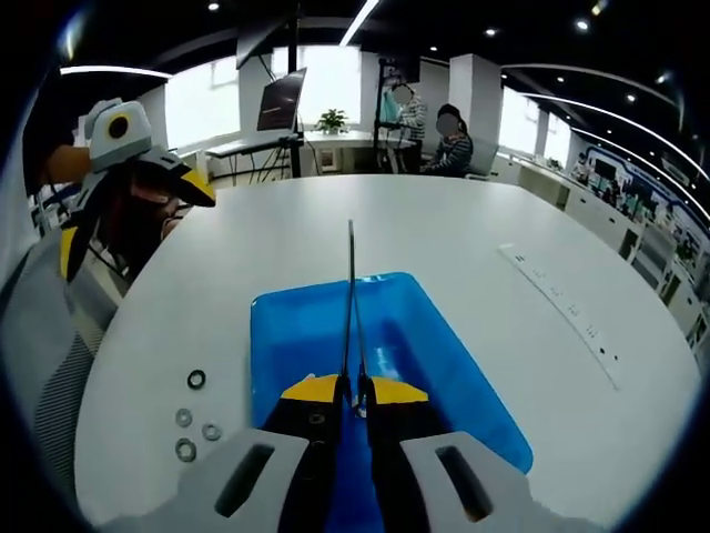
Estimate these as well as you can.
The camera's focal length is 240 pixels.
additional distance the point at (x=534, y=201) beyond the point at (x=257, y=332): 49.9 cm
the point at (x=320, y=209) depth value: 42.3 cm
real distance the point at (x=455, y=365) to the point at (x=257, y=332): 12.7 cm
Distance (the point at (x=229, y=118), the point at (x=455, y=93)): 410.9 cm
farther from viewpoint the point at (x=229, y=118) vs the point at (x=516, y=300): The point at (x=229, y=118)
